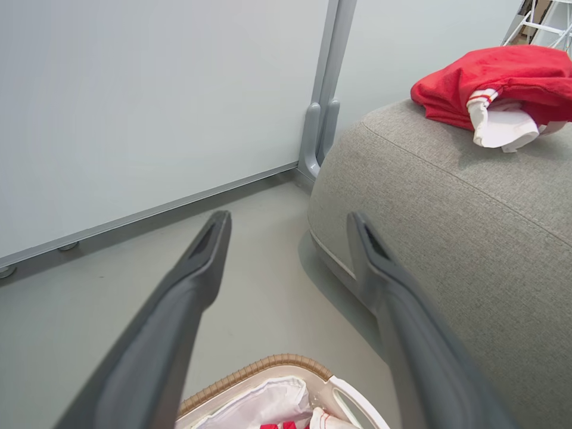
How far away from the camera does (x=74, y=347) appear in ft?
1.43

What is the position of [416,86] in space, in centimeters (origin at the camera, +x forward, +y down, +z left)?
(41.4, -18.7, -19.0)

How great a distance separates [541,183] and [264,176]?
1.790ft

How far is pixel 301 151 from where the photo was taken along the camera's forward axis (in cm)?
76.2

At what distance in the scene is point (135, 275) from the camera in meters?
0.54

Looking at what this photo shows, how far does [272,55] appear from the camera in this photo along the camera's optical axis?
54.5cm

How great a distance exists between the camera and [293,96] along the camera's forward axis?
25.18 inches

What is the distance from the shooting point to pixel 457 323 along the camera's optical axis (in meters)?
0.34

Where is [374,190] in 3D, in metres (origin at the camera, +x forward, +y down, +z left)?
(0.389, -0.033, -0.119)

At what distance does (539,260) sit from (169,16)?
54.3 cm

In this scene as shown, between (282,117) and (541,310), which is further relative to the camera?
(282,117)

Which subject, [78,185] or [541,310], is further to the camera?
[78,185]

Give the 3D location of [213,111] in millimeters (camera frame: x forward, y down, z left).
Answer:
(536, -195, 135)

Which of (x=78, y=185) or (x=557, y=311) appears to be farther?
(x=78, y=185)

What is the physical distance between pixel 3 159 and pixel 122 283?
0.27m

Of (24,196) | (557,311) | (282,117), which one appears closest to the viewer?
(557,311)

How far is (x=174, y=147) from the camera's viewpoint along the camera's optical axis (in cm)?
53.1

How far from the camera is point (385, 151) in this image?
38.4 cm

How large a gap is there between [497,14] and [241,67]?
1.05 m

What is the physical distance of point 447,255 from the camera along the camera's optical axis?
0.33 m

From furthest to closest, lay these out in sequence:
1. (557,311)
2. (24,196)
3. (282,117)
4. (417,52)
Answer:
1. (417,52)
2. (282,117)
3. (24,196)
4. (557,311)

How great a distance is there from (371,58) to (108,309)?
2.630ft

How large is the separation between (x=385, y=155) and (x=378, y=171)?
0.02 meters
